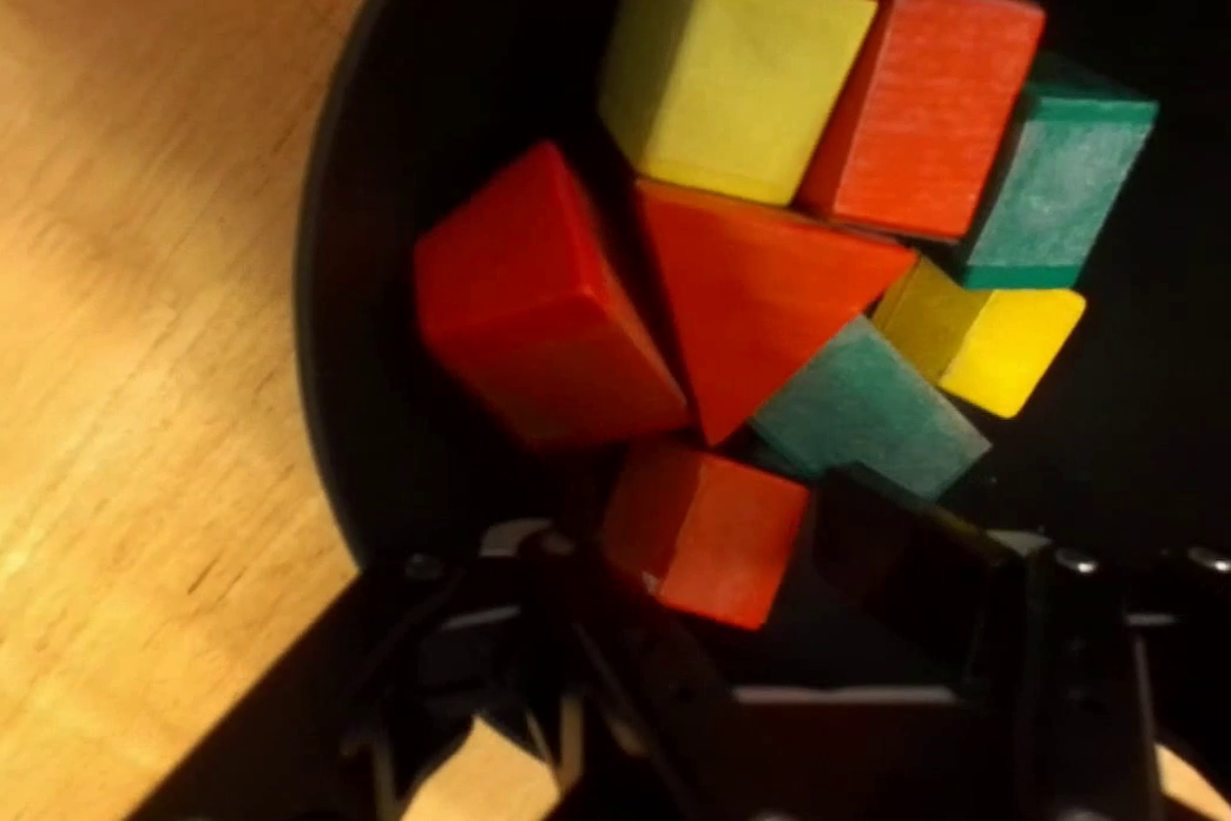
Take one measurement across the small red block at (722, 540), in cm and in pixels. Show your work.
Physical size ≈ 3.4 cm
Endpoints: (609, 503), (787, 562)
Size in the image = √((787 - 609)² + (562 - 503)²) = 188 px
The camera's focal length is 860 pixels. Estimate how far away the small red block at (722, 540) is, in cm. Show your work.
Distance = focal length × physical size / size in the image = 860 × 3.4 / 188 = 15.6 cm
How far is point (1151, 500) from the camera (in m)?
0.161
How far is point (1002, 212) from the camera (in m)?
0.139
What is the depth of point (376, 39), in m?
0.107
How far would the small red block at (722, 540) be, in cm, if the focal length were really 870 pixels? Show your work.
Distance = focal length × physical size / size in the image = 870 × 3.4 / 188 = 15.7 cm
